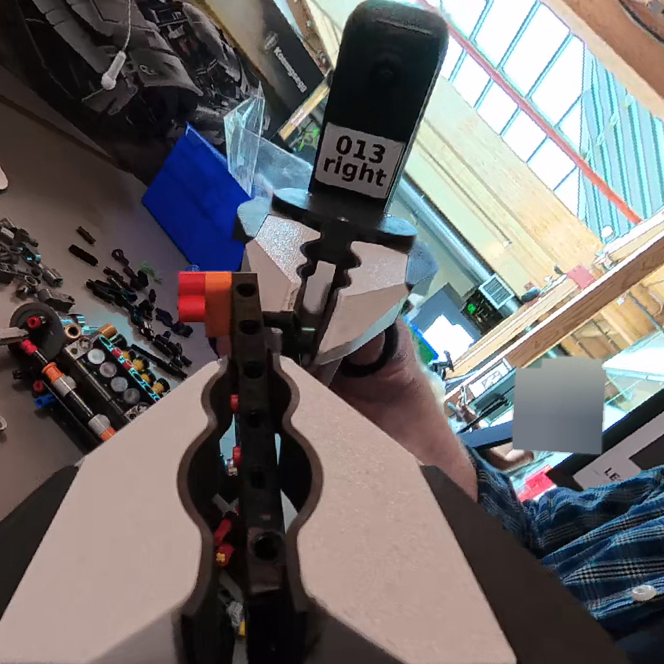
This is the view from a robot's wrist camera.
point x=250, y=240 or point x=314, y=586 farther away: point x=250, y=240
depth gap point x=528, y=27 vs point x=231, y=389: 5764 mm
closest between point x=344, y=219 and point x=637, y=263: point x=344, y=219
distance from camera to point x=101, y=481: 82 mm
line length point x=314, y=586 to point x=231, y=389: 72 mm
